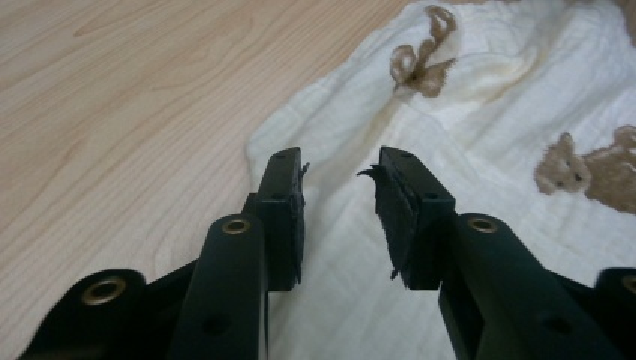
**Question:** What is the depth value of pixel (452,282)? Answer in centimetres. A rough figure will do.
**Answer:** Depth: 7 centimetres.

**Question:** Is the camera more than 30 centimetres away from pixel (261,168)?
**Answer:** no

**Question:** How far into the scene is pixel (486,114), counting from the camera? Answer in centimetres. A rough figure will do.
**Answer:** I'd estimate 19 centimetres.

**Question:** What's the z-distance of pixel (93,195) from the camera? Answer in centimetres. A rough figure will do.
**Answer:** Somewhere near 15 centimetres.

